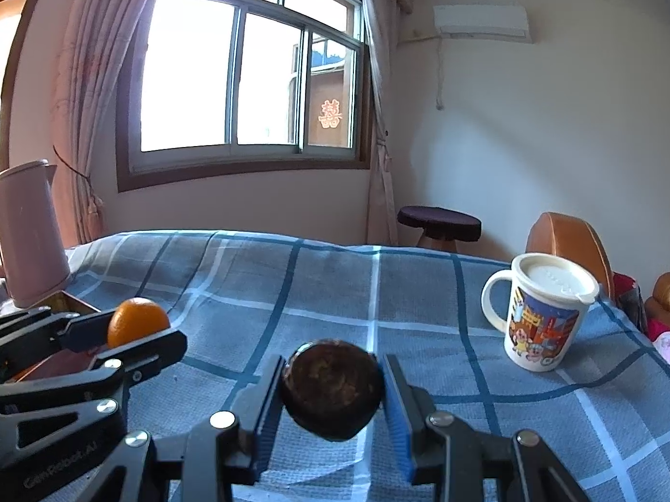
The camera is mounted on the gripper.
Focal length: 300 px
1. In image coordinates where x increases rightward, what sign, negative or positive, does the horizontal displacement from the dark wrinkled round fruit near <332, 383> to the cartoon mug have?
positive
2. Sorting items by how far they are from the camera, closest first, does the cartoon mug come after the dark wrinkled round fruit near <332, 383>?
yes
3. If a second camera were placed far out along the first camera's view direction, facing back at it, which object would it see as more distant, the cartoon mug or the dark wrinkled round fruit near <332, 383>?
the dark wrinkled round fruit
4. Measuring horizontal pixel position from the image's left edge, is the cartoon mug farther from that edge than the dark wrinkled round fruit near <332, 383>?
yes
